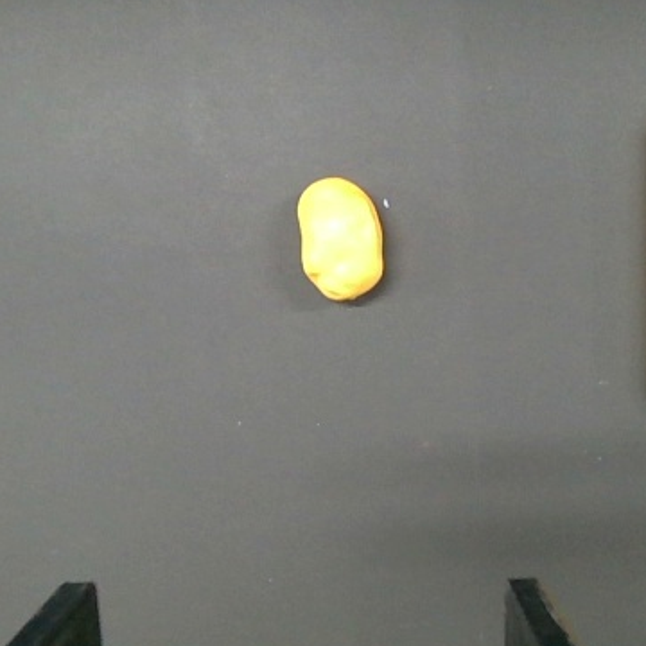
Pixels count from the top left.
depth from camera for the potato at (343, 239)
1. 521 mm 2. 264 mm 3. 134 mm
Answer: 1. 521 mm
How wide does the potato at (343, 239) measure?
1. 64 mm 2. 44 mm
Answer: 1. 64 mm
What size is the potato at (343, 239) along its longest edge?
1. 97 mm 2. 45 mm 3. 208 mm
Answer: 1. 97 mm
